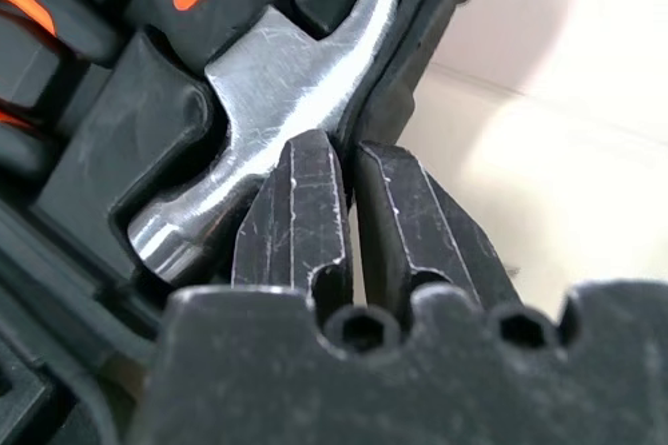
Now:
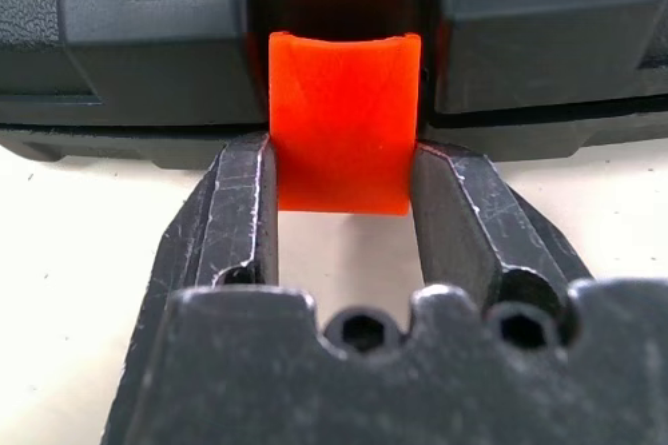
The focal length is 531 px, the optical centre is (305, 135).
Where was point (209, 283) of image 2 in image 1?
on the gripper
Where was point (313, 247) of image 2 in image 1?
out of view
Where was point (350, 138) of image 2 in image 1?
out of view
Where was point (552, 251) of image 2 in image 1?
on the gripper
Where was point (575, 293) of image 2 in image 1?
on the gripper
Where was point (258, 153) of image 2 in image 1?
on the gripper
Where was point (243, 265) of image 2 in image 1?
on the gripper
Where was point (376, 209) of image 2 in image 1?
out of view
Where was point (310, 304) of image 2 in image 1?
on the gripper
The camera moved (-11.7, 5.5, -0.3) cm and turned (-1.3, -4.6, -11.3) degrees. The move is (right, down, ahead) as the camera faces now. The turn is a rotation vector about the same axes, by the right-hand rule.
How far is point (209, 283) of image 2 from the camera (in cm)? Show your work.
In image 1: it moves with the camera, so can't triangulate
Depth: about 6.2 cm
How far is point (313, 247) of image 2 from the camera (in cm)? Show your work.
In image 1: out of view, so can't triangulate
Depth: about 12.8 cm
